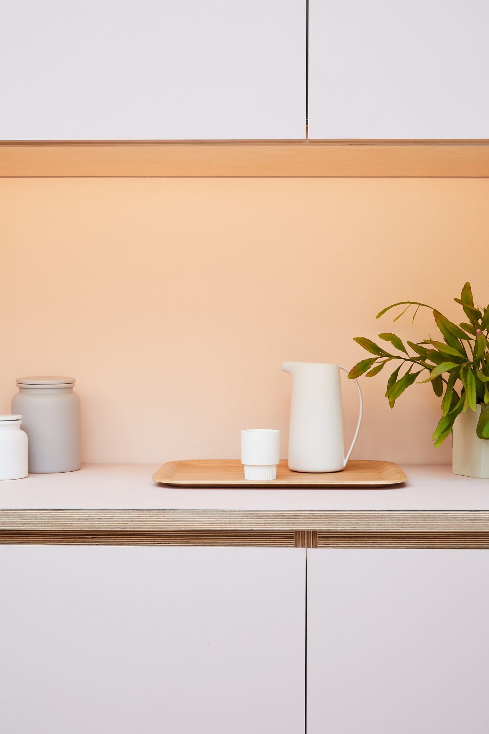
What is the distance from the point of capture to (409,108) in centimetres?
112

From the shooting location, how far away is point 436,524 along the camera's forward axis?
938 mm

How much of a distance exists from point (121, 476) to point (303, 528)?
1.49 ft

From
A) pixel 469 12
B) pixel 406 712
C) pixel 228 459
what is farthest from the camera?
pixel 228 459

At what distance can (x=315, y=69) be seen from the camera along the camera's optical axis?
111 cm

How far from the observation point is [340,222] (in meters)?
1.43

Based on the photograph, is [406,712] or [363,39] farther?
[363,39]

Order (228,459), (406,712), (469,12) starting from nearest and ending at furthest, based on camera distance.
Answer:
(406,712) → (469,12) → (228,459)

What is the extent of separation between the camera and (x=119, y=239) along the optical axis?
1.44 m

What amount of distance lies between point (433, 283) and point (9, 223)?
978 mm

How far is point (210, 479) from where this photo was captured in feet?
3.73

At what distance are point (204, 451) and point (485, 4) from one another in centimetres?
103

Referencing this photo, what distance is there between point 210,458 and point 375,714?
0.64 meters

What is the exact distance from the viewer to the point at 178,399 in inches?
56.7

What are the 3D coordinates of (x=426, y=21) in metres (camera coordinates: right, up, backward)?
(0.32, 0.61, -1.11)

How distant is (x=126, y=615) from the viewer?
37.7 inches

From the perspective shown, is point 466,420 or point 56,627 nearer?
point 56,627

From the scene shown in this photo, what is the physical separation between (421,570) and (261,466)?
1.05 ft

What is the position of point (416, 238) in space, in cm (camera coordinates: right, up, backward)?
(39, 29, -143)

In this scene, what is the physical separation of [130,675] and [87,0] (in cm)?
114

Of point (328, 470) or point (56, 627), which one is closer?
point (56, 627)

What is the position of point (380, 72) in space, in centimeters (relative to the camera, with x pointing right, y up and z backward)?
(24, 52, -111)

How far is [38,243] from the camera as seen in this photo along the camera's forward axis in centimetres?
145
